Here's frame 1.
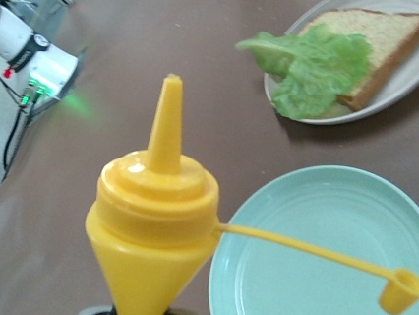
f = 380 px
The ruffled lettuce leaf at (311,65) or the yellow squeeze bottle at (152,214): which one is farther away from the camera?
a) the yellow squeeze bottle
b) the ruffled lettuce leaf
b) the ruffled lettuce leaf
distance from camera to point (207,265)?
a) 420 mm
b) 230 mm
a) 420 mm
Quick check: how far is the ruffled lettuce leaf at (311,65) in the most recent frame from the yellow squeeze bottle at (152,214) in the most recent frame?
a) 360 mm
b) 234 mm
a) 360 mm
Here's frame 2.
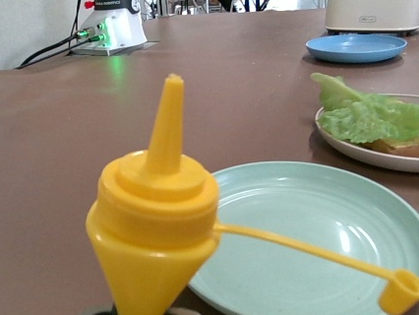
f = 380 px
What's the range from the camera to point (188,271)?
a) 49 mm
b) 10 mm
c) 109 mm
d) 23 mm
c) 109 mm
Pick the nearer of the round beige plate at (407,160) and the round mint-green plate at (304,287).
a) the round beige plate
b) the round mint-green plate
b) the round mint-green plate
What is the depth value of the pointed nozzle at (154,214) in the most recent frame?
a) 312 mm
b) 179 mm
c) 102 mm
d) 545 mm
c) 102 mm
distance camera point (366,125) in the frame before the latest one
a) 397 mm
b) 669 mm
a) 397 mm
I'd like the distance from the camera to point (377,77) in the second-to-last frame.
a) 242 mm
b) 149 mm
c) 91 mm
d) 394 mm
d) 394 mm
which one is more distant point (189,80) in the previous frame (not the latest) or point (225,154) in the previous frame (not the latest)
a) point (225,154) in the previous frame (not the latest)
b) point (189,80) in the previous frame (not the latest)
b) point (189,80) in the previous frame (not the latest)
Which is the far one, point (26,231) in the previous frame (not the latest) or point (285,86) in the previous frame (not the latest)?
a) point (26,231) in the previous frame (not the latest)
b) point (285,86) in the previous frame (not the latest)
a) point (26,231) in the previous frame (not the latest)
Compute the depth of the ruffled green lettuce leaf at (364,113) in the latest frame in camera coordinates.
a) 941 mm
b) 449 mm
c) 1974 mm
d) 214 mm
b) 449 mm
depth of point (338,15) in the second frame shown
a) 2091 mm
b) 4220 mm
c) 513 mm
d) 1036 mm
d) 1036 mm
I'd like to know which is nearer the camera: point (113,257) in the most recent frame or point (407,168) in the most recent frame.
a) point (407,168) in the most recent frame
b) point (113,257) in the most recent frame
b) point (113,257) in the most recent frame
